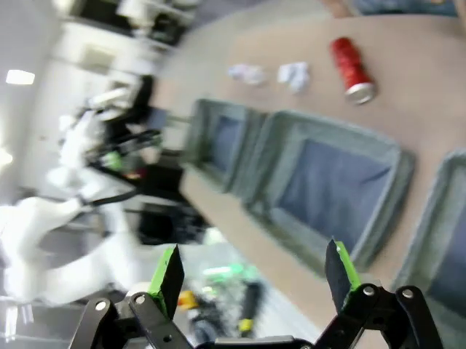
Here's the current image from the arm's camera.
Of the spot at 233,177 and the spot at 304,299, the spot at 304,299 is lower.
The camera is 409 millimetres above the work surface.
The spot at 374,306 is 303 millimetres above the work surface.
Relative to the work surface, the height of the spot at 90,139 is 380 millimetres.
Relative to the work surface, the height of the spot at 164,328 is 371 millimetres.
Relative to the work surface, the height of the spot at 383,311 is 301 millimetres.
